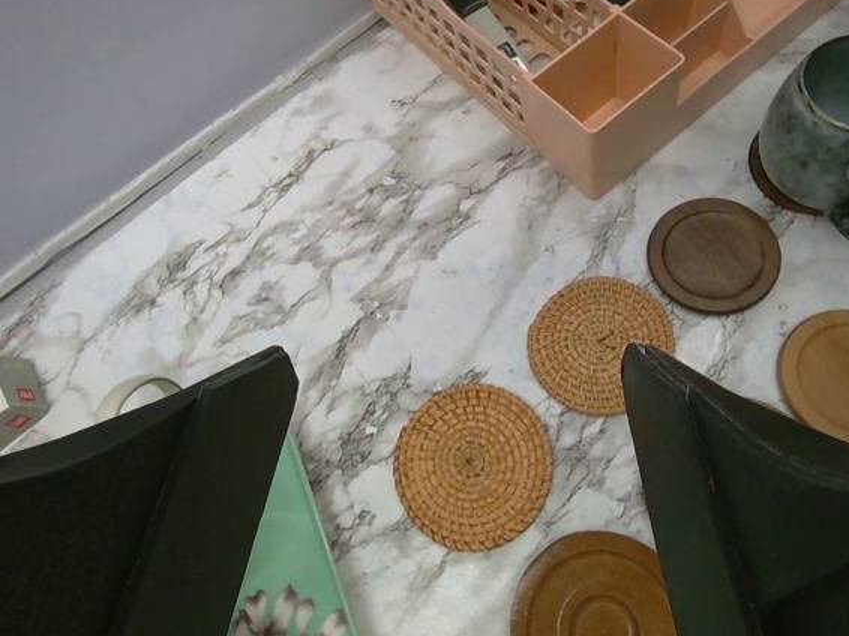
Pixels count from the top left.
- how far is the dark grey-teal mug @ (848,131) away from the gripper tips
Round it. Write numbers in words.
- thirty centimetres
